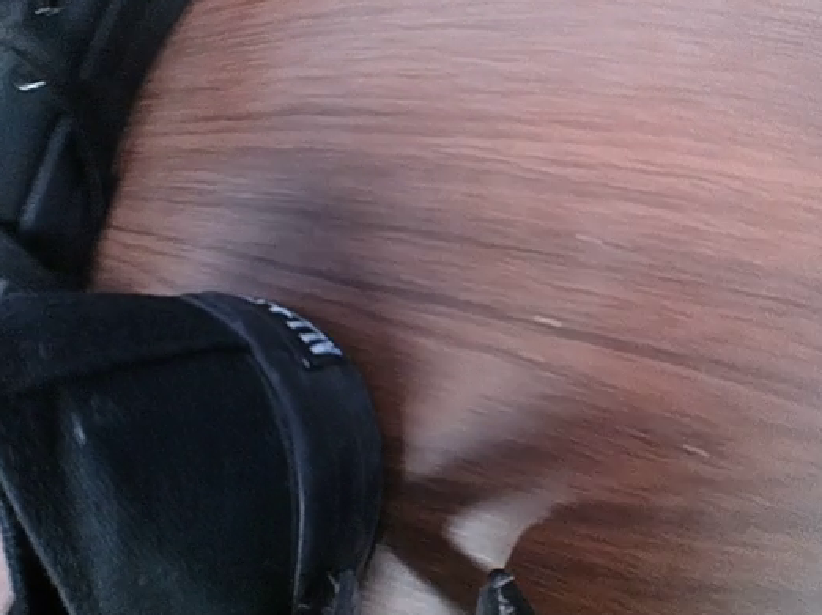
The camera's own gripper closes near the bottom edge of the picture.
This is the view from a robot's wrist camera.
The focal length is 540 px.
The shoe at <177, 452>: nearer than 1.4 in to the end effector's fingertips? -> No
